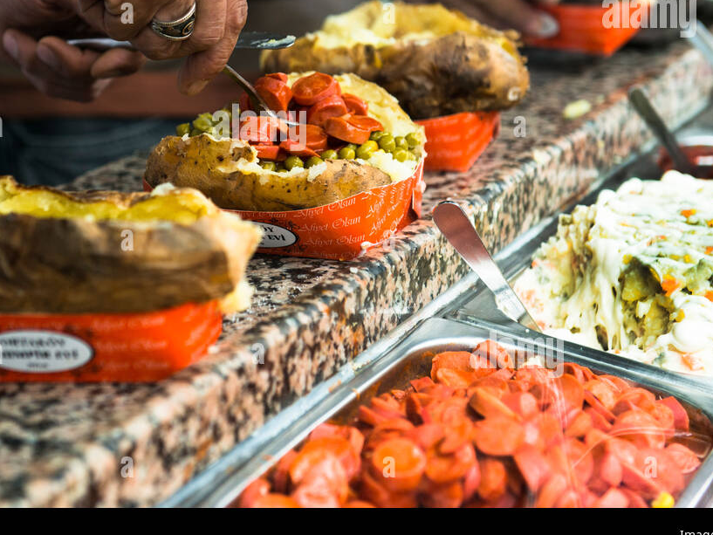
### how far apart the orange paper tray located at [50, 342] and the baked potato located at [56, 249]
4.7 cm.

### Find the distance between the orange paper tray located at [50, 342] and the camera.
71.3 cm.

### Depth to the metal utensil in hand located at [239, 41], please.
88.8 cm.

